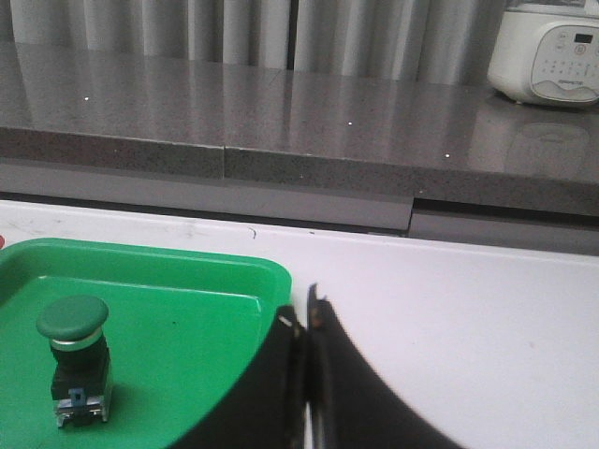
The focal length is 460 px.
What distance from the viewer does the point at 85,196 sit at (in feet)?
1.88

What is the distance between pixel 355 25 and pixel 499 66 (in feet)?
1.07

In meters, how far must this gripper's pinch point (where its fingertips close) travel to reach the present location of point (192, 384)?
0.24

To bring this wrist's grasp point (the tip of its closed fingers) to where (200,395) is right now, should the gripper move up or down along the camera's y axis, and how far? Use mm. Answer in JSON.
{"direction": "down", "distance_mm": 94}

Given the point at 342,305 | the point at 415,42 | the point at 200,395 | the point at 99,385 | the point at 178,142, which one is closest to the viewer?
the point at 99,385

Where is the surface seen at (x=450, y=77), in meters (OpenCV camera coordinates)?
(0.362, -0.321, 1.091)

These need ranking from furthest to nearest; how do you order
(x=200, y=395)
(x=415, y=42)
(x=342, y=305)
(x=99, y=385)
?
(x=415, y=42) > (x=342, y=305) > (x=200, y=395) > (x=99, y=385)

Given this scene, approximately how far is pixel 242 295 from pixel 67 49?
0.88m

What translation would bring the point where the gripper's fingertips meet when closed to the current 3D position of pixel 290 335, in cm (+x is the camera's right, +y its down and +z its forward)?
(-0.4, -0.7, -2.3)

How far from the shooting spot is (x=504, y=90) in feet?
3.01

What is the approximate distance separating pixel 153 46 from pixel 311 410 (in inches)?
44.94

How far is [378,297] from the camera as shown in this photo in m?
0.45

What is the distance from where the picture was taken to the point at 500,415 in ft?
1.08

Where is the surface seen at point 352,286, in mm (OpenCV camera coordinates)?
(56, 73, 461)

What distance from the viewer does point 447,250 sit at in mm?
544

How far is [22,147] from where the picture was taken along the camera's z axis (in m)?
0.53

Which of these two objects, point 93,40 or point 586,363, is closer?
point 586,363

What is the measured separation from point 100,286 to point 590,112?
92.2 centimetres

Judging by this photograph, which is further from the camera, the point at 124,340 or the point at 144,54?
the point at 144,54

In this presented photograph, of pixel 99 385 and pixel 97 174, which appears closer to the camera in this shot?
pixel 99 385

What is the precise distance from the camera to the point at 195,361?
1.147 feet

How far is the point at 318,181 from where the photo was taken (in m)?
0.53

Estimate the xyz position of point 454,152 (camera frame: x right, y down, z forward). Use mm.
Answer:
(199, -78, 584)

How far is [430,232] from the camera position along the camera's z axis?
0.57m

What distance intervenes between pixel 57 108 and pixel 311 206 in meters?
0.35

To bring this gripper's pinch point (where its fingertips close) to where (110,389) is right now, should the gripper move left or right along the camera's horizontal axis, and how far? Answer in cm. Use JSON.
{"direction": "left", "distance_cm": 12.8}

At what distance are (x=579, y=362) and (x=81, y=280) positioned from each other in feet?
1.44
